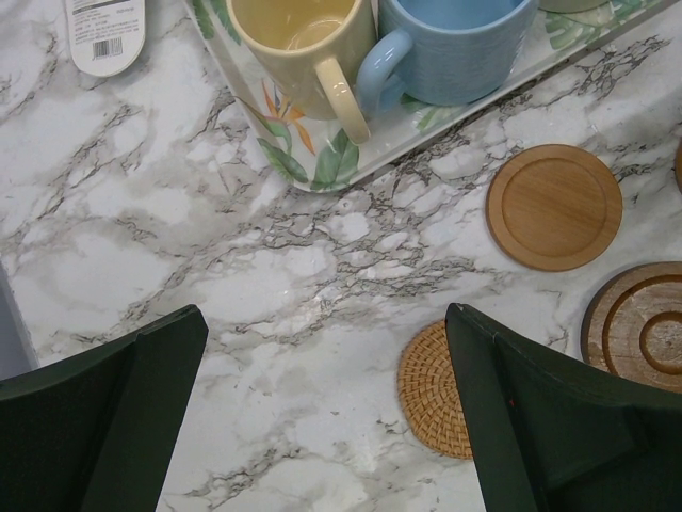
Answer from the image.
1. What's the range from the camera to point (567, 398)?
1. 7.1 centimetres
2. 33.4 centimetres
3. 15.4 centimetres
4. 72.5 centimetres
1
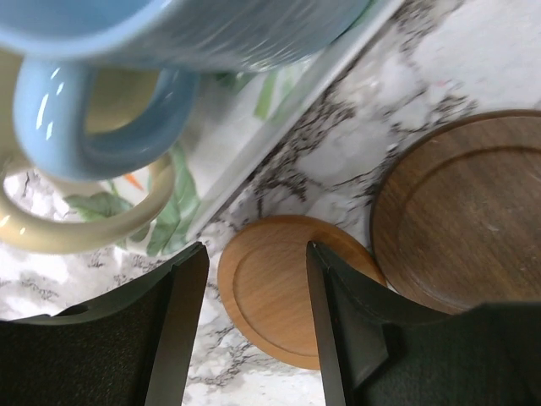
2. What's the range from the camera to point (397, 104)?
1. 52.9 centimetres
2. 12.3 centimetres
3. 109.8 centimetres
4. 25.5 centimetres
2
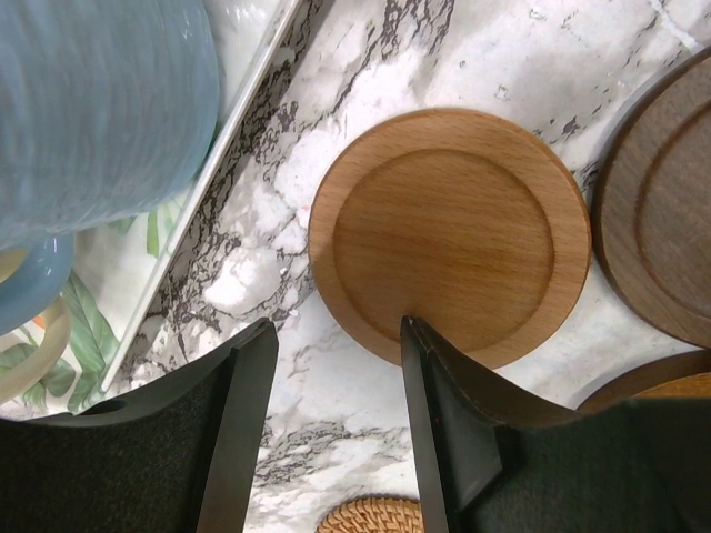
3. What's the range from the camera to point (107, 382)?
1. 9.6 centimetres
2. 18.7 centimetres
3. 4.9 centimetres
2
